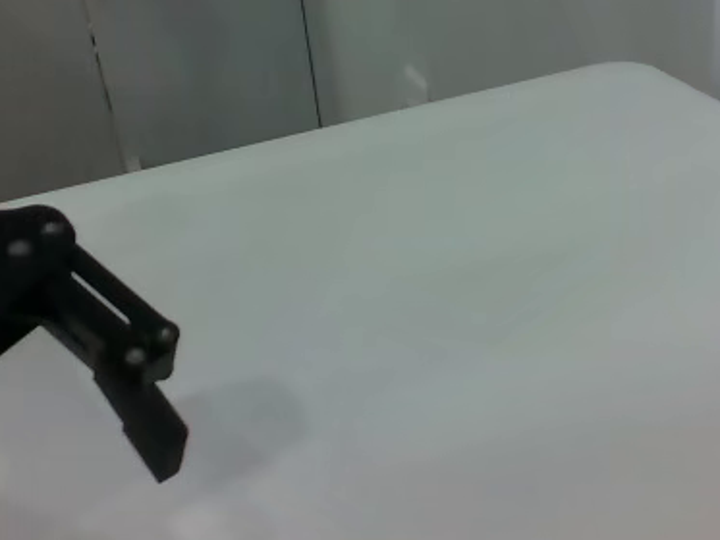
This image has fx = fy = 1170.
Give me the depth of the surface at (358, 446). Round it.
Around 0.46m.

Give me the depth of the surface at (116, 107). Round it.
Around 1.51m.

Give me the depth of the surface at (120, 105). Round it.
Around 1.51m.

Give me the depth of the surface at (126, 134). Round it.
Around 1.53m.

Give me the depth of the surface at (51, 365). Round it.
Around 0.53m.

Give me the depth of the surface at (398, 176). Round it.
Around 0.66m.

